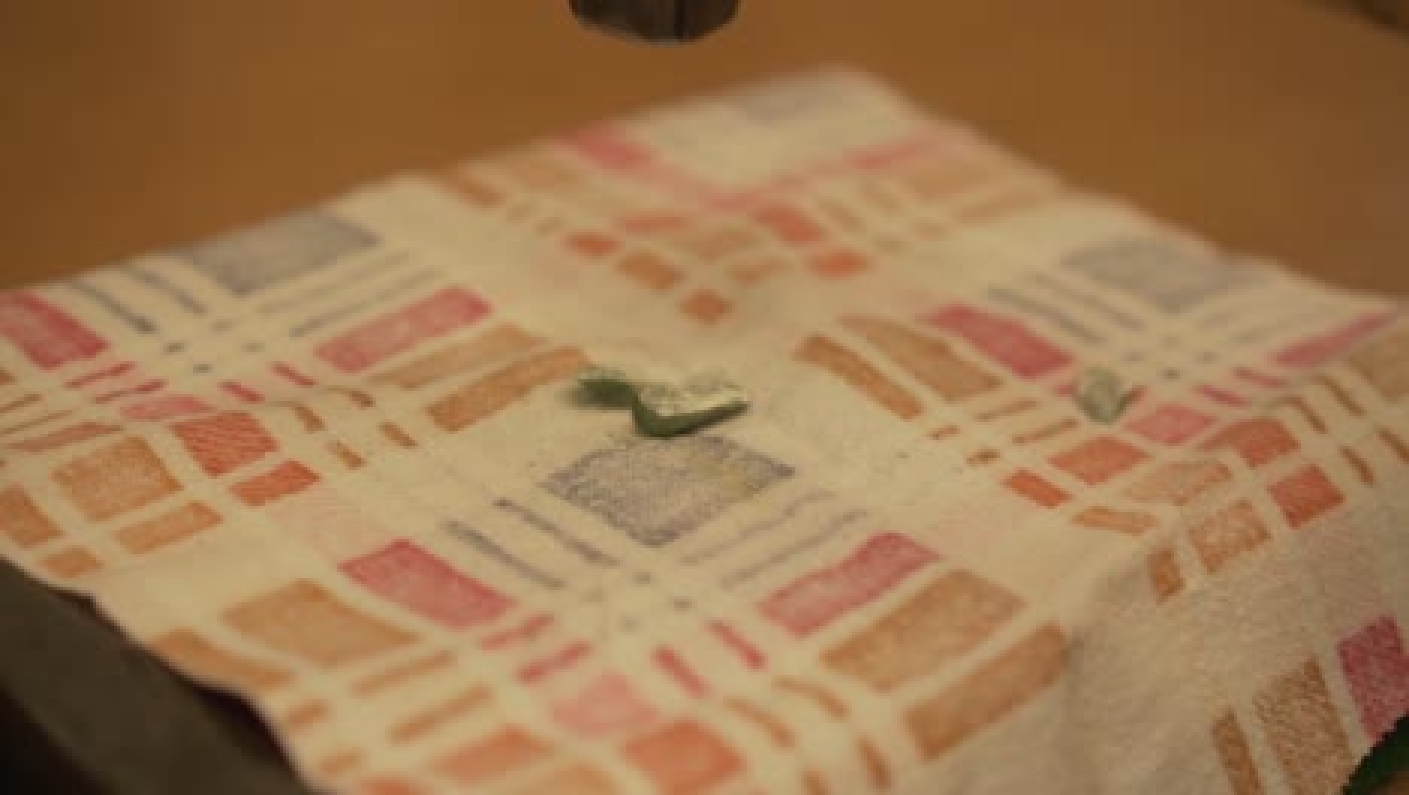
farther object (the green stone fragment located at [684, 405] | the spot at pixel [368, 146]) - the spot at pixel [368, 146]
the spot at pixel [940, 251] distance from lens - 0.86 m
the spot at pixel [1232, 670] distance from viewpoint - 0.71 m
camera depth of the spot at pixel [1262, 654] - 0.72 m
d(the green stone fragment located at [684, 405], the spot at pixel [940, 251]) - 0.14 m
